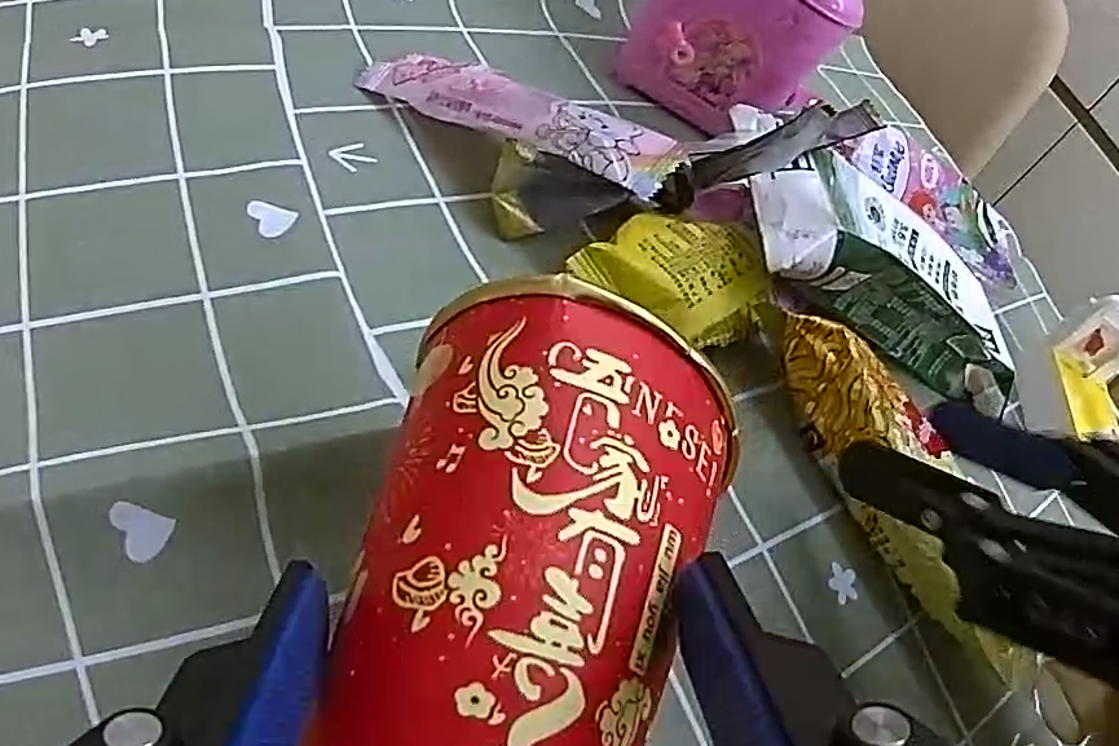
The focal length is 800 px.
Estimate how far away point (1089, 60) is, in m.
0.768
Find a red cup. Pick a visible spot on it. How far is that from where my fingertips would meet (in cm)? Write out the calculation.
Where the fingertips would meet: at (500, 591), depth ≈ 13.1 cm
Red cup: at (568, 445), depth ≈ 11.2 cm
Ahead = object depth - fingertip depth = 11.2 - 13.1 = -1.9 cm
Right of the fingertips ≈ 1.0 cm
Down from the fingertips ≈ -2.6 cm
Distance = sqrt(ahead^2 + right^2 + down^2) = sqrt((-1.9)^2 + 1.0^2 + (-2.6)^2) = 3.4 cm
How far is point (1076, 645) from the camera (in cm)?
14.0
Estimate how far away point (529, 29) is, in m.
0.324
